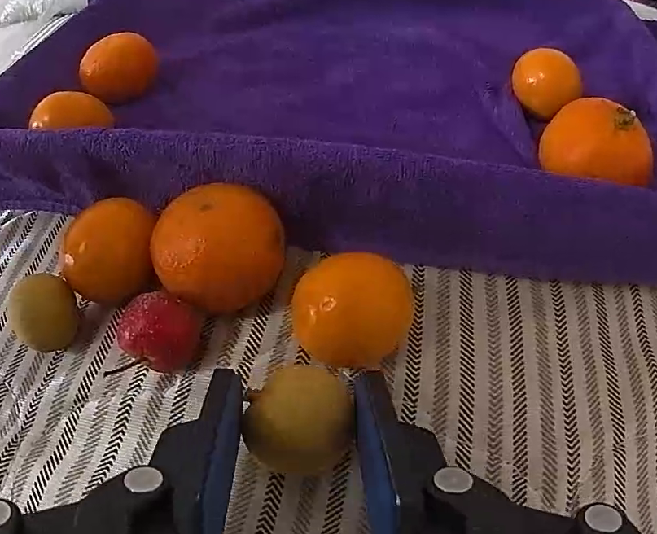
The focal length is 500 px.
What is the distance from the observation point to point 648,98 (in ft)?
0.652

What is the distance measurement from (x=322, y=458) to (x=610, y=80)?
23.9cm

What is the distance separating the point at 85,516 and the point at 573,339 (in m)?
0.142

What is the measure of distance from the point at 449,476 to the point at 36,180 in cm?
18.0

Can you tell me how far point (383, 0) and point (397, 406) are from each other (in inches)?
9.63

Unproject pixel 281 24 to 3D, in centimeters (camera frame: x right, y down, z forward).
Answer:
(-2.7, -14.6, 27.6)

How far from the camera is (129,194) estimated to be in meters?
0.167

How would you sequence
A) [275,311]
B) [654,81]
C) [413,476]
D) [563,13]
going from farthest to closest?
[563,13] → [654,81] → [275,311] → [413,476]

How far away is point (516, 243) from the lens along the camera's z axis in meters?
0.151

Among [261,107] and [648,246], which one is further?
[261,107]

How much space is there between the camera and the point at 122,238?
0.145 meters

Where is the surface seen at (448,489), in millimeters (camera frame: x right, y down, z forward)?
(20, 37, 77)

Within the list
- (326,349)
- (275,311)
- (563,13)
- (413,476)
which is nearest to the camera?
(413,476)

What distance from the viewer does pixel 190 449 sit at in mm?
87

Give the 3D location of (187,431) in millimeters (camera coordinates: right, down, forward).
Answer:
(-27, 32, 92)

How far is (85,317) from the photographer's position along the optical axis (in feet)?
0.510

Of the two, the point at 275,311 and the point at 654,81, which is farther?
the point at 654,81

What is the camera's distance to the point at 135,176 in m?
0.162

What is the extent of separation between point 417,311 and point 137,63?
17.9 centimetres

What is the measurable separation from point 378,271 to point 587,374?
0.074 meters

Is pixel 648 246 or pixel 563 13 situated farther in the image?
pixel 563 13

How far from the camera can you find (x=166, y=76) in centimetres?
24.2

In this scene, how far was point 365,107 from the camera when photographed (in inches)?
8.53
